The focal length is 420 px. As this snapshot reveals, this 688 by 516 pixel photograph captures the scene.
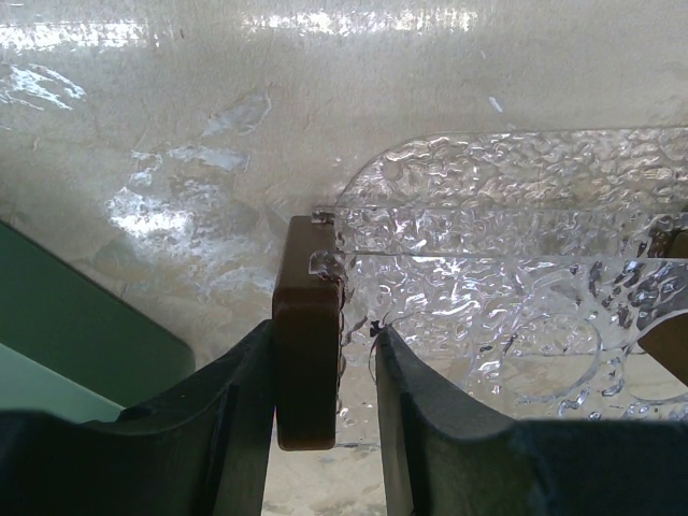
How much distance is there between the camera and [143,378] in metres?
0.183

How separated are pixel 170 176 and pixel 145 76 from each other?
0.041 m

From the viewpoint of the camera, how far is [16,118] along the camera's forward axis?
0.550ft

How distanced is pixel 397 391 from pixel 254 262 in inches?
5.50

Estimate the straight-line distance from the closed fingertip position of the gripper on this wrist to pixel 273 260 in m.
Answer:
0.075

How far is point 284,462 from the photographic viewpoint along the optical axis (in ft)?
0.902

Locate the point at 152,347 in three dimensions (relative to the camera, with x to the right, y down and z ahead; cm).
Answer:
(-9.6, 4.2, 20.2)

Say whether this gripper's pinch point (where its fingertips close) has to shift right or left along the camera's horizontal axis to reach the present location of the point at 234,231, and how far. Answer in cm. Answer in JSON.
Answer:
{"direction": "left", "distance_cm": 4.8}

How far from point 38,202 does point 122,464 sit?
0.603ft

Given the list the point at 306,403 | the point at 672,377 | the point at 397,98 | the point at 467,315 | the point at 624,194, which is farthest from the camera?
the point at 672,377

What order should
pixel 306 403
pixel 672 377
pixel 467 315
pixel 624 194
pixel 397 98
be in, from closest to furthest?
pixel 306 403
pixel 467 315
pixel 397 98
pixel 624 194
pixel 672 377

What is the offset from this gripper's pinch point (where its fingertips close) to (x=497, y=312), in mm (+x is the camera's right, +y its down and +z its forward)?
(63, -5, 10)

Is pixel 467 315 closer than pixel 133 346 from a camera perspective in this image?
Yes

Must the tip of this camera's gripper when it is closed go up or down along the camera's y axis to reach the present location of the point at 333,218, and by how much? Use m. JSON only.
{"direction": "up", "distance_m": 0.043}

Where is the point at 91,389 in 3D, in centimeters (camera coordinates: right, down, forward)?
(-9.9, 4.9, 15.9)

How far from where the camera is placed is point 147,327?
0.685 ft

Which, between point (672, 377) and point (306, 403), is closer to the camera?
point (306, 403)

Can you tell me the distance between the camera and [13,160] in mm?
174

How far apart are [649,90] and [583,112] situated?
0.117ft

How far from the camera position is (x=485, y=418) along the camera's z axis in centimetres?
6.8

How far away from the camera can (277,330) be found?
0.120 m

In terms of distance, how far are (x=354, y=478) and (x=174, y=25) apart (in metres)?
0.287

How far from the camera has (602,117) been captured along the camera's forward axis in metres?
0.208

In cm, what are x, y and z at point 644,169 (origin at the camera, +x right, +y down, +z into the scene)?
(15.8, -5.0, 22.3)

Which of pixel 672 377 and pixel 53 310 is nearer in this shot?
pixel 53 310

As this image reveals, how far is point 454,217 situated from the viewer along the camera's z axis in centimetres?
21.2

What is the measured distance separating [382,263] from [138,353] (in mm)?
127
